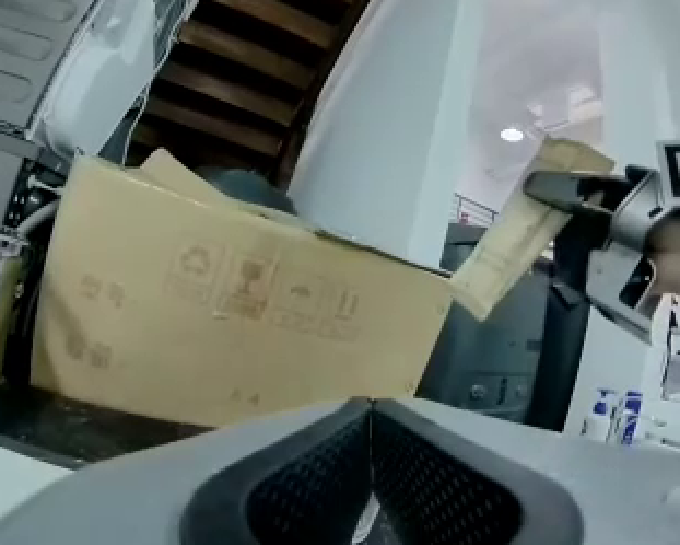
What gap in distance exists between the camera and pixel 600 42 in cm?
108.3

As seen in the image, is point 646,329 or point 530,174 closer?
point 646,329

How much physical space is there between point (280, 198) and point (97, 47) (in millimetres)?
890

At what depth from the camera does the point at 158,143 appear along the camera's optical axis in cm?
206.2

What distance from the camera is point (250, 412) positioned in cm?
40.4

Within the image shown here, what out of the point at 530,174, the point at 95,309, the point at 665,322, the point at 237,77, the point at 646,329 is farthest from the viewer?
the point at 237,77

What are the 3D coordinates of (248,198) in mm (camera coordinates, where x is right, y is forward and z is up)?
(-360, 1248, 285)

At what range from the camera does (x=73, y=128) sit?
1.835ft

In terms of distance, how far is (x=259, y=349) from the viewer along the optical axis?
0.389m

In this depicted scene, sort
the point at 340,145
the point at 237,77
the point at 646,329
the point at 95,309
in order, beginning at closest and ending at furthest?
1. the point at 646,329
2. the point at 95,309
3. the point at 340,145
4. the point at 237,77

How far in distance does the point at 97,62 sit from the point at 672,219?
3.108 ft

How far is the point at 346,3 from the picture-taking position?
133.2cm

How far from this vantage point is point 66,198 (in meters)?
0.312

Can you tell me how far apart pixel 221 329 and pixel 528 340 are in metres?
1.016

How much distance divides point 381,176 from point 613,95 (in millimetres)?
1152

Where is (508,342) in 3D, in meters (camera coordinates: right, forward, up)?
(0.528, 0.968, -0.232)

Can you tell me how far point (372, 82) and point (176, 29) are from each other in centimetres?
80.6

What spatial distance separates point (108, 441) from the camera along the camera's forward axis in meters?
0.297

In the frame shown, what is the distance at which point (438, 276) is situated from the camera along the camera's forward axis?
0.445 metres

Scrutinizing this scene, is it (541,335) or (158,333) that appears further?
(541,335)

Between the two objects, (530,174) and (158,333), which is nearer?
(530,174)

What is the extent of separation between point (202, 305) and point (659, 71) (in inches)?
71.95

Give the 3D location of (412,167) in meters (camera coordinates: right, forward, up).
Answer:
(0.180, 0.787, 0.264)
